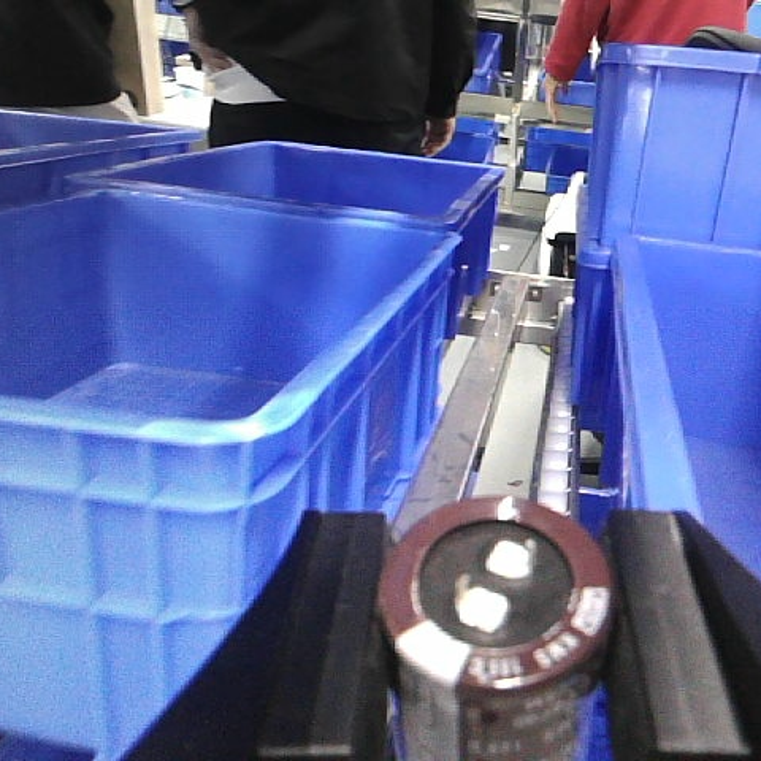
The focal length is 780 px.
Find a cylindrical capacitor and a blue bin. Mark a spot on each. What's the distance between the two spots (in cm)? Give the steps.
Cylindrical capacitor: pixel (497, 595), depth ≈ 9.1 cm
Blue bin: pixel (211, 368), depth ≈ 69.7 cm
Offset across the image ≈ 24.9 cm
Depth offset = 69.7 − 9.1 = 60.6 cm
Distance = √(offset across the image² + depth offset²) = √(24.9² + 60.6²) = 65.5 cm
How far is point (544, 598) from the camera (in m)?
0.091
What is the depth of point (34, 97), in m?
1.479
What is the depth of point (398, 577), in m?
0.093
